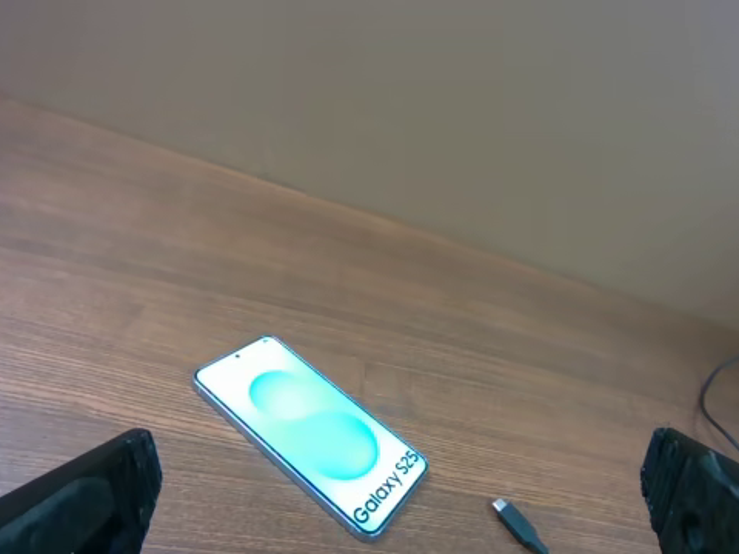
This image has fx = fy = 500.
What size is the phone along its longest edge? No need to be exact. Tell me briefly.
Answer:
Along its longest axis, the phone measures 147 mm.
